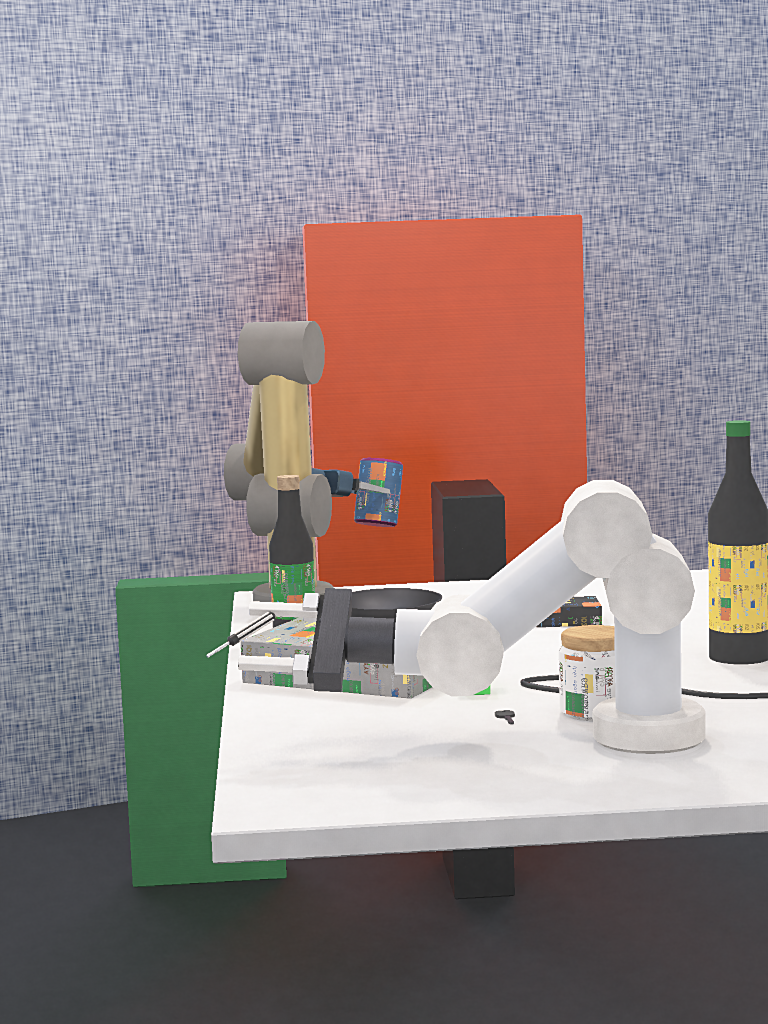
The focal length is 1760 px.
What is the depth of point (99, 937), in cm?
376.1
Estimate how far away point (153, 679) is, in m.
3.98
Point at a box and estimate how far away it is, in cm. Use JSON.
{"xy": [576, 613], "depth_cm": 244.9}
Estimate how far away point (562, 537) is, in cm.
183.2
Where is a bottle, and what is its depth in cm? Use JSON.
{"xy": [738, 559], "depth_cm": 217.8}
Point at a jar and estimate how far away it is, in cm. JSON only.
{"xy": [586, 669], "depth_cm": 194.6}
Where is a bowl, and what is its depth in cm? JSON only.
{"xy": [391, 601], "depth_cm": 259.5}
